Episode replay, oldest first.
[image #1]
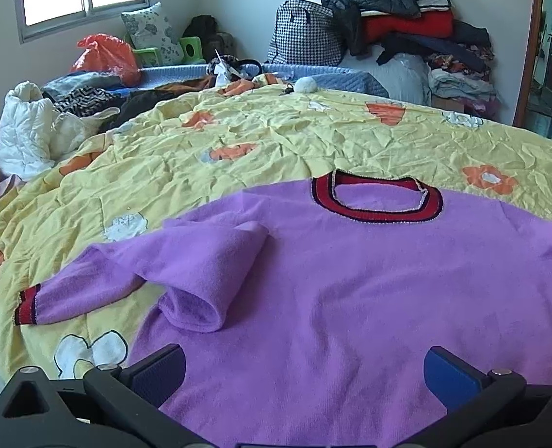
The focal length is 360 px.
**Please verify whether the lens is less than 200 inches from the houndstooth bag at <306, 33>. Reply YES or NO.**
YES

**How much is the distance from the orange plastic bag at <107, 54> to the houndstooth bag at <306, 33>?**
Roughly 41.9 inches

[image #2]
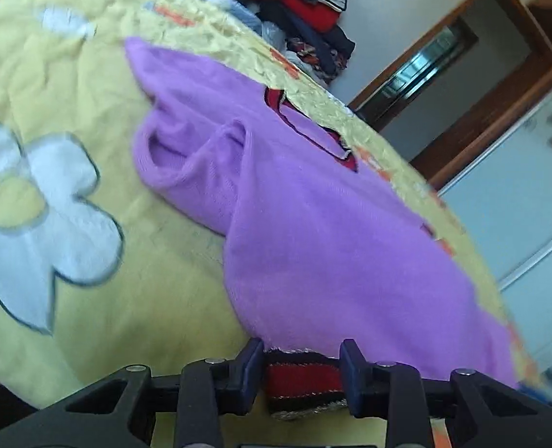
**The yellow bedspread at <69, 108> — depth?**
Roughly 7.0 inches

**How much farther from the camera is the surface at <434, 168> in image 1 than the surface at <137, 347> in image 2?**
16.1 inches

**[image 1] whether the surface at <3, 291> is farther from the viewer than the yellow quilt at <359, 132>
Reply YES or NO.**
NO

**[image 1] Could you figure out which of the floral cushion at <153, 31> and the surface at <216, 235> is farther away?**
The floral cushion at <153, 31>

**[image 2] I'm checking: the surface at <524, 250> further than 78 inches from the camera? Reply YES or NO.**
NO

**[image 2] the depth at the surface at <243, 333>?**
Roughly 6.3 inches

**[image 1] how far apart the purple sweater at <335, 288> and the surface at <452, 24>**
Roughly 82.8 inches

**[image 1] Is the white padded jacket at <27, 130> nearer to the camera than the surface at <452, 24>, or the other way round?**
The white padded jacket at <27, 130>

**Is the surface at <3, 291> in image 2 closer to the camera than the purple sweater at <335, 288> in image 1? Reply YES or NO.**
YES

